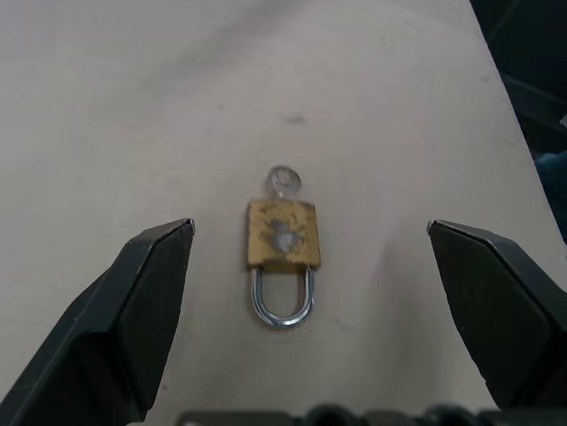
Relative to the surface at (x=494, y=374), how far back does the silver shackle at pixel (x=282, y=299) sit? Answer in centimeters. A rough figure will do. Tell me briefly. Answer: About 4cm.
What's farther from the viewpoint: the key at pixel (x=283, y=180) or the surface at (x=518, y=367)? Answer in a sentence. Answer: I'd go with the key at pixel (x=283, y=180).
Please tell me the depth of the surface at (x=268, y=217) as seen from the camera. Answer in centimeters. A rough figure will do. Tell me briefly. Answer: Looks like 12cm.
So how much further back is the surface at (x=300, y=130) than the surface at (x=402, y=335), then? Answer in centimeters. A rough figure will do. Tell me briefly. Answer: About 4cm further away.
